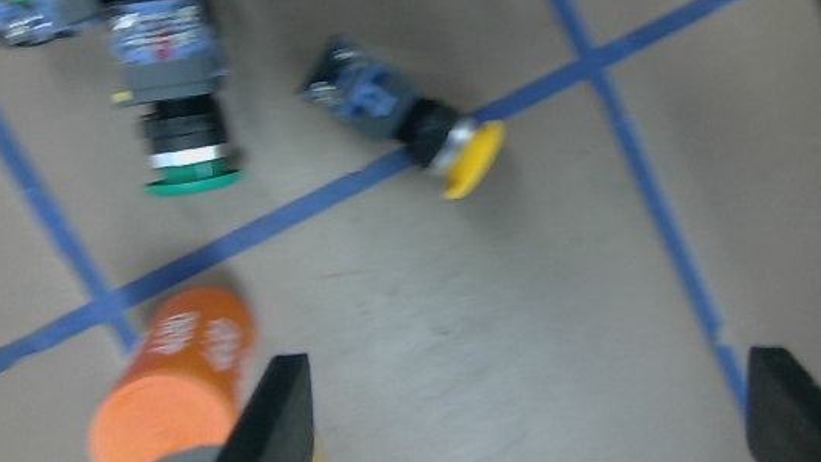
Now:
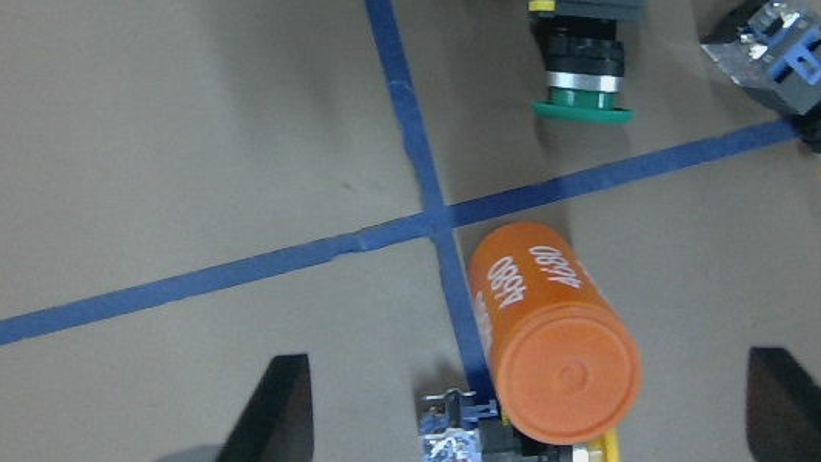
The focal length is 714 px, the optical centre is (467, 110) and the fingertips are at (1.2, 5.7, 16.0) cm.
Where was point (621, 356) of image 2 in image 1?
[203, 404]
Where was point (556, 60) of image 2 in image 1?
[152, 144]
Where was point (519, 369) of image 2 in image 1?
[109, 437]
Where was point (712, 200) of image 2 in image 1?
[370, 228]
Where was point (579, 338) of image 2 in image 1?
[161, 399]
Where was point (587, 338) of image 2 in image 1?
[168, 398]
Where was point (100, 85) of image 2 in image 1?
out of view
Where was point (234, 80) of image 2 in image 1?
out of view
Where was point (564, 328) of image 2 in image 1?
[140, 396]
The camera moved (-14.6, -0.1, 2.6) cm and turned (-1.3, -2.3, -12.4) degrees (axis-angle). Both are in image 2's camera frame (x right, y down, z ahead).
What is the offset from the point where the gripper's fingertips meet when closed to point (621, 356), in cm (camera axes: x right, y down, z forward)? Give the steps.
Match in image 1: (203, 404)
Lens distortion: small
Without the rotation = (203, 404) rotated by (1.3, 2.3, 12.4) degrees = (183, 322)
Shift in x = 183 - 621 = -438 px
Pixels from centre = 183 - 467 = -284 px
Depth = (focal length * move right - pixels from centre * move ahead) / shift = (714 * (-14.6) - (-284) * 2.6) / (-438) = (-10424.4 - (-738.4)) / (-438) = -9686 / (-438) = 22.1 cm
Right of the camera = (x - centre x) * depth / focal length = (621 - 467) * 22.1 / 714 = 4.8 cm
Down from the camera = (y - centre y) * depth / focal length = (356 - 110) * 22.1 / 714 = 7.6 cm
Offset = (right, down, depth) - fingertips = (4.8, 7.6, 22.1) - (1.2, 5.7, 16.0) = (3.6, 1.9, 6.1) cm
Would the fingertips close on that exact spot? no
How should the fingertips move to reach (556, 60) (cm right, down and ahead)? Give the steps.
Match in image 1: (152, 144)
Lens distortion: small
Without the rotation = (152, 144) rotated by (1.3, 2.3, 12.4) degrees = (187, 63)
Shift in x = 187 - 556 = -369 px
Pixels from centre = 187 - 467 = -280 px
Depth = (focal length * move right - pixels from centre * move ahead) / shift = (714 * (-14.6) - (-280) * 2.6) / (-369) = (-10424.4 - (-728)) / (-369) = -9696.4 / (-369) = 26.3 cm
Right of the camera = (x - centre x) * depth / focal length = (556 - 467) * 26.3 / 714 = 3.3 cm
Down from the camera = (y - centre y) * depth / focal length = (60 - 110) * 26.3 / 714 = -1.8 cm
Offset = (right, down, depth) - fingertips = (3.3, -1.8, 26.3) - (1.2, 5.7, 16.0) = (2.1, -7.5, 10.3) cm
Would the fingertips close on that exact spot? no
